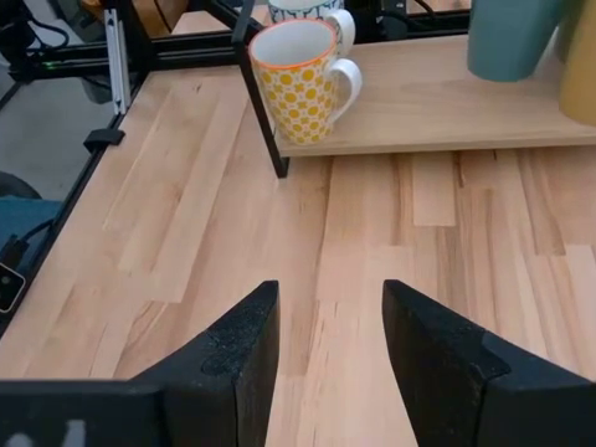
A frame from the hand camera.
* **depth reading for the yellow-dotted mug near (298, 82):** 0.374 m.
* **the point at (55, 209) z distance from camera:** 0.545 m.
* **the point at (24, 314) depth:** 0.443 m.
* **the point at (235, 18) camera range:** 0.587 m.
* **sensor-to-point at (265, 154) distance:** 0.523 m.
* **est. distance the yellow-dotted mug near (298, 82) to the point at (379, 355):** 0.256 m.
